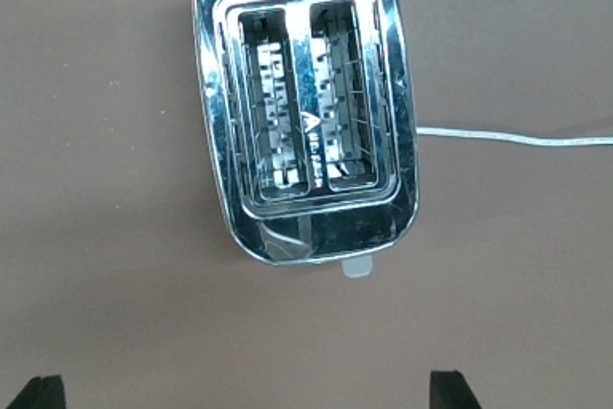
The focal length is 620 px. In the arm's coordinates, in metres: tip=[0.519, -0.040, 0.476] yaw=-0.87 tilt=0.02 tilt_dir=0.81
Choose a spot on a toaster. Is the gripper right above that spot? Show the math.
Toaster: at (307, 117)
Going straight down, the gripper lands at: (272, 199)
Gap right in the picture ~ 0.027 m
Gap up in the picture ~ 0.061 m
Picture right, in the arm's axes = (cos(yaw), sin(yaw)) = (cos(-0.87), sin(-0.87)) = (0.645, -0.764)
Picture up, in the arm's axes = (-sin(yaw), cos(yaw)) = (0.764, 0.645)
Move = gap right * picture right + gap up * picture up = 0.027 * (0.645, -0.764) + 0.061 * (0.764, 0.645) = (0.064, 0.019) m
Goal = tip + move = (0.519, -0.040) + (0.064, 0.019) = (0.583, -0.021) m
Distance to move = sqrt(0.064**2 + 0.019**2) = 0.067 m
Lined up (within 0.02 m)? 0.067 >= 0.02, so no
